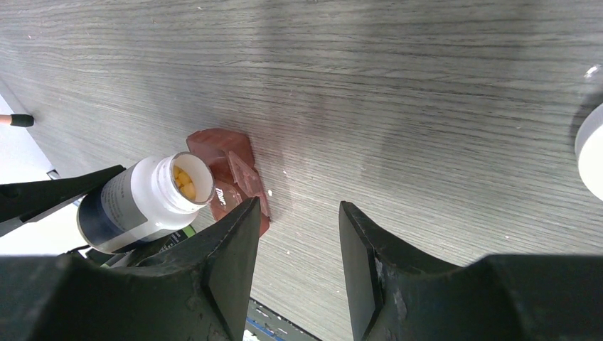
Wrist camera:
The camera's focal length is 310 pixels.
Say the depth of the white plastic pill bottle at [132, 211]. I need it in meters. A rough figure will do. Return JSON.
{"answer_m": 0.18}

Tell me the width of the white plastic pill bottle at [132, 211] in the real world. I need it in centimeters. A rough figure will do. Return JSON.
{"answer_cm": 5}

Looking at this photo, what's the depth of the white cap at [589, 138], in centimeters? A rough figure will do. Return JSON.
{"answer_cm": 9}

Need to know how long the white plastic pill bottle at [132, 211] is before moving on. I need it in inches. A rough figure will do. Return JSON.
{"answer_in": 4}

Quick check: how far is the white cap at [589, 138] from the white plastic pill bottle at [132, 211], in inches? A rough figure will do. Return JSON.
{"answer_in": 8}

